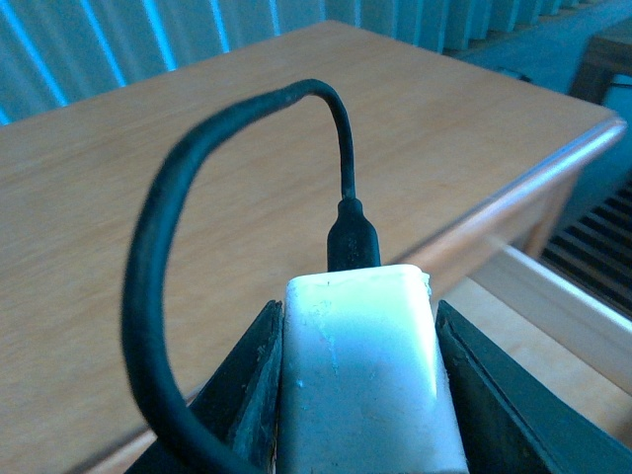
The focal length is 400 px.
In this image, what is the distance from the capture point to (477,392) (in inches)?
2.84

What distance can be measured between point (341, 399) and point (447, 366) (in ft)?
0.08

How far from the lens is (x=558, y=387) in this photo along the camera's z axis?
0.35 metres

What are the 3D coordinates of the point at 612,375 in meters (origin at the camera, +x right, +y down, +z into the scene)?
(0.260, 0.117, 0.342)

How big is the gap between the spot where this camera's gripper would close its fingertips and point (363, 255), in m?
0.02

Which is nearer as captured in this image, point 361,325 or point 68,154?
point 361,325

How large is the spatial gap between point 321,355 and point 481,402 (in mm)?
32

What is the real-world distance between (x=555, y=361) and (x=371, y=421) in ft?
1.20

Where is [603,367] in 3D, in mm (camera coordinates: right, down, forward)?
(256, 111, 346)

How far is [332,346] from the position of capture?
0.09 meters

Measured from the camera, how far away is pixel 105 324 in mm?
218

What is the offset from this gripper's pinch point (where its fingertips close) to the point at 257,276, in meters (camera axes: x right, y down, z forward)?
(-0.043, -0.001, 0.133)

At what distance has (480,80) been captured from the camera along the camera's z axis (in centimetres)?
38.4

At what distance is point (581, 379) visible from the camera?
1.146 ft

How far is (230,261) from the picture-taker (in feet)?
0.81

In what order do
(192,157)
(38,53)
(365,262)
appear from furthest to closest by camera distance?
(38,53)
(365,262)
(192,157)

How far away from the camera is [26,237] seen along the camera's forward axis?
27.9cm

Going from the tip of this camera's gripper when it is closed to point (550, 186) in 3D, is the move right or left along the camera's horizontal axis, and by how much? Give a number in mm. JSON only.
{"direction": "right", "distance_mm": 156}

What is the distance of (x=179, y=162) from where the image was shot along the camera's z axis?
0.06 meters

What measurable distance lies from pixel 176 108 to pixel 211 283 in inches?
10.47

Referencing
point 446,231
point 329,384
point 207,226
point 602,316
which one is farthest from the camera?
point 602,316

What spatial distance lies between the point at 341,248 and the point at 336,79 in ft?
1.19

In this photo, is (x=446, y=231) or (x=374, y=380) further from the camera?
(x=446, y=231)

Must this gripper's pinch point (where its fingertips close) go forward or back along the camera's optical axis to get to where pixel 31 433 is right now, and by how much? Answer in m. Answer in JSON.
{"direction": "forward", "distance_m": 0.077}

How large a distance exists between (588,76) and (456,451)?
22.85 inches

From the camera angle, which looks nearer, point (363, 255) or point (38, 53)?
point (363, 255)

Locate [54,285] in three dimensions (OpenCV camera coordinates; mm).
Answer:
(-162, 27, 243)
